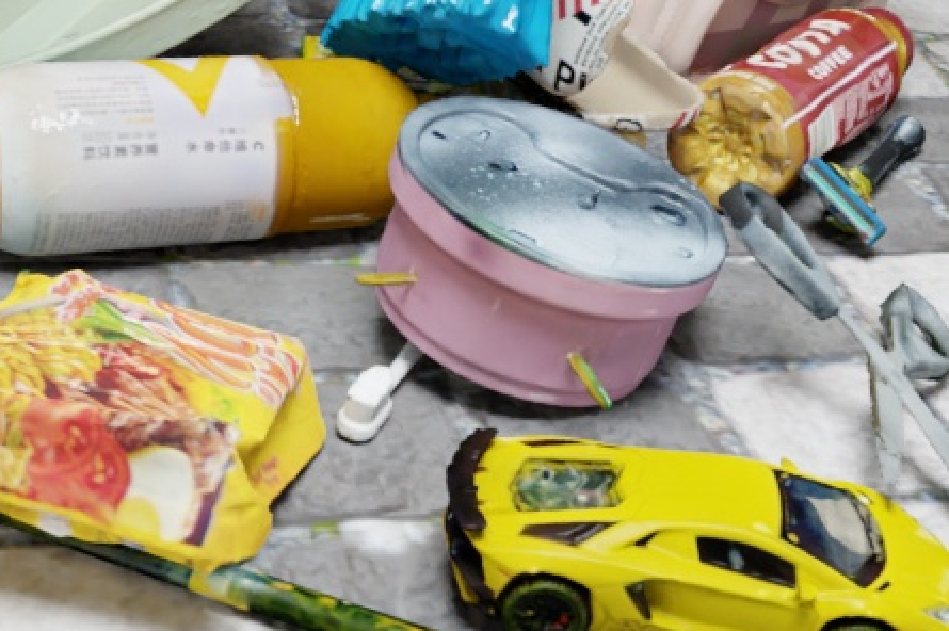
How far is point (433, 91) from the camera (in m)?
0.806
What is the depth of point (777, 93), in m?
0.835
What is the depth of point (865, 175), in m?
0.831
